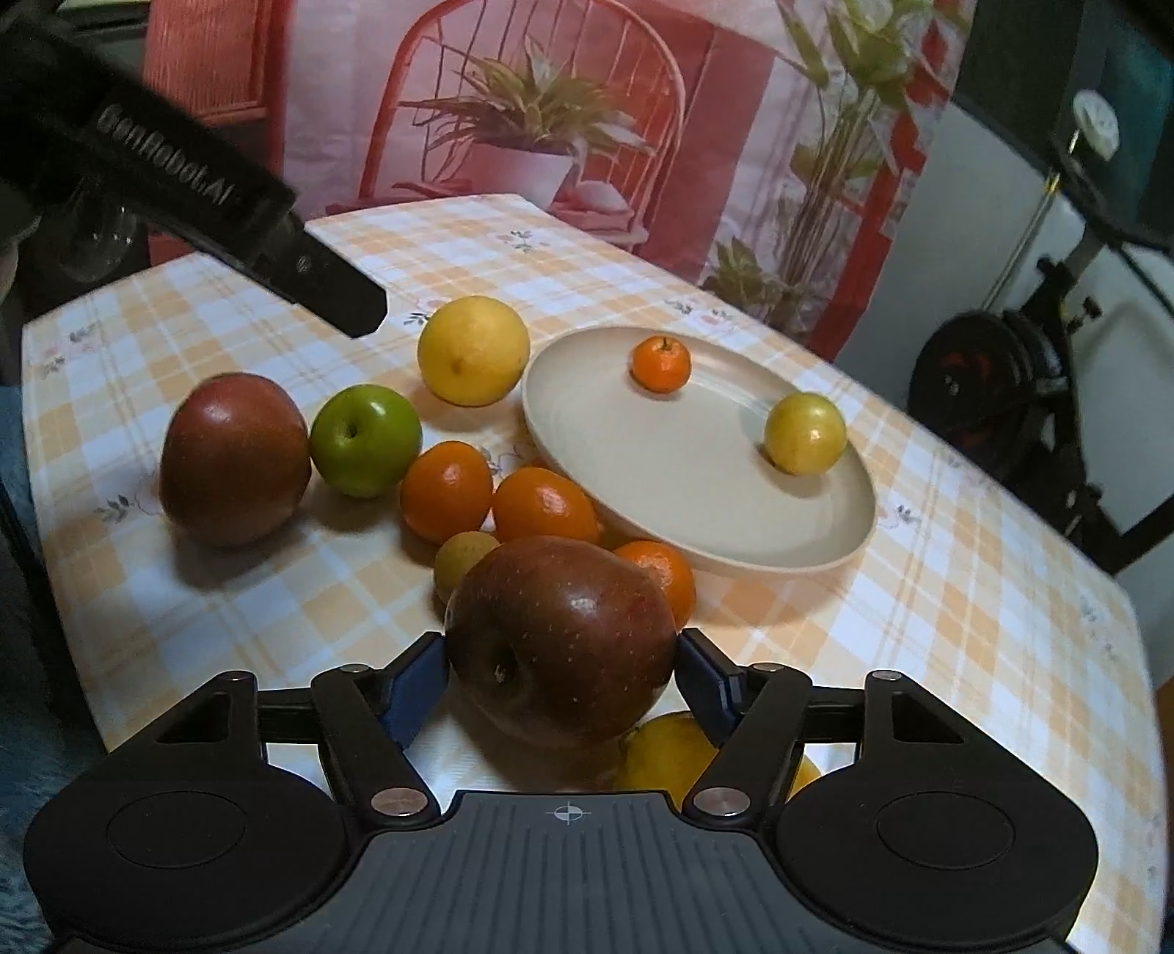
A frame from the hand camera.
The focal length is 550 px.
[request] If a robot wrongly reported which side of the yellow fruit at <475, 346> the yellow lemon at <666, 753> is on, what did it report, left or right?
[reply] Left.
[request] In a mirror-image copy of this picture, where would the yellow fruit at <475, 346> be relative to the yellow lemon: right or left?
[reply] Right.
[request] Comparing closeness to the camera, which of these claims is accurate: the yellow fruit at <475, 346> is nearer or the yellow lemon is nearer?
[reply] The yellow lemon is nearer.
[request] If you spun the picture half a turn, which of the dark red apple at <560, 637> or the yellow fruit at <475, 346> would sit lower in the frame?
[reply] The yellow fruit.
